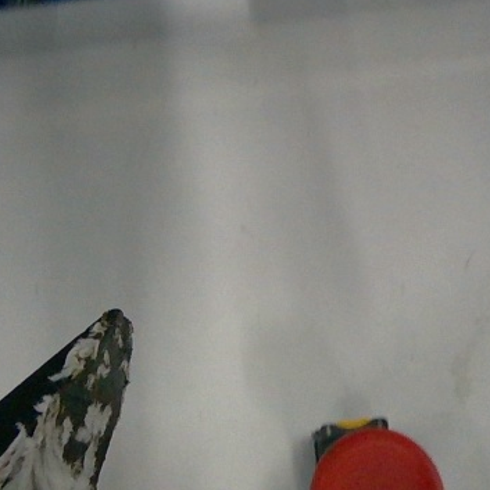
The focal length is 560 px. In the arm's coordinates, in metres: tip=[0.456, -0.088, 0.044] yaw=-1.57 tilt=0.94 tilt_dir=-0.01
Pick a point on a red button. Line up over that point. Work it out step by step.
Red button: at (376, 480)
Where the gripper would land: (338, 389)
Error right in the picture: about 0.007 m
Error up in the picture: about -0.029 m
Picture right, in the arm's axes = (cos(yaw), sin(yaw)) = (cos(-1.57), sin(-1.57)) = (0.001, -1.000)
Picture up, in the arm's axes = (-sin(yaw), cos(yaw)) = (1.000, 0.001)
Move = error right * picture right + error up * picture up = 0.007 * (0.001, -1.000) + (-0.029) * (1.000, 0.001) = (-0.029, -0.007) m
Goal = tip + move = (0.456, -0.088) + (-0.029, -0.007) = (0.427, -0.095) m
Length of the move = sqrt((-0.029)^2 + (-0.007)^2) = 0.030 m
Lined up to begin with (within 0.02 m)? 0.030 >= 0.02, so no
